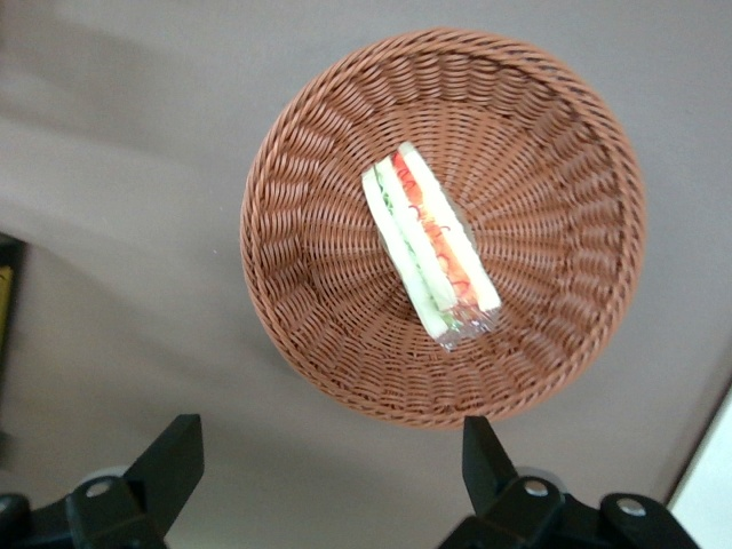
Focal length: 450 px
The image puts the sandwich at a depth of 0.280m.
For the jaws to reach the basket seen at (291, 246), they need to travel 0.052m left, 0.045m up and 0.217m forward.
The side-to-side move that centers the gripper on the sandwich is 0.051m right.
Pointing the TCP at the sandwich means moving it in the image up.
